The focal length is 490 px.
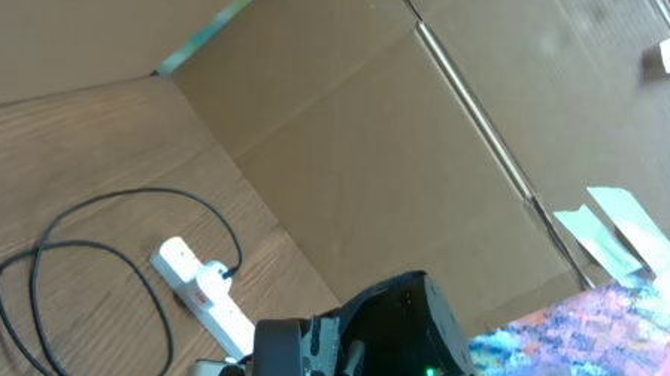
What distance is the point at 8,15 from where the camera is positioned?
1.384ft

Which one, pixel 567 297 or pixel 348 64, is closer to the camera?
pixel 348 64

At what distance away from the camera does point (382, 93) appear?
924 millimetres

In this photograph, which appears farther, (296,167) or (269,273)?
(296,167)

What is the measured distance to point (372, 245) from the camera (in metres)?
1.017

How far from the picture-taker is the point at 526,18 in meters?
0.862

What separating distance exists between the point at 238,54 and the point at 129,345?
2.002 ft

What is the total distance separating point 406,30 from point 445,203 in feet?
1.079

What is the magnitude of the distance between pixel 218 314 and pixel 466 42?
61.8cm

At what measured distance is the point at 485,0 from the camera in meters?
0.862

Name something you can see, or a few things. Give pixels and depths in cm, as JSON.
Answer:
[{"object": "white socket strip", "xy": [200, 285], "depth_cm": 61.7}]

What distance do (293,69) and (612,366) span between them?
892mm

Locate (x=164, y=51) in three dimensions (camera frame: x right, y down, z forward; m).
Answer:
(-0.302, -0.241, 0.845)

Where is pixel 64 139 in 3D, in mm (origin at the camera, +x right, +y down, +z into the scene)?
(-362, -66, 619)

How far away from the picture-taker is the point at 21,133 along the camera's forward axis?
1.836 ft

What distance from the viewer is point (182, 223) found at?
739 millimetres

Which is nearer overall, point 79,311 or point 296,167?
point 79,311

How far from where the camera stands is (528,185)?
937 millimetres
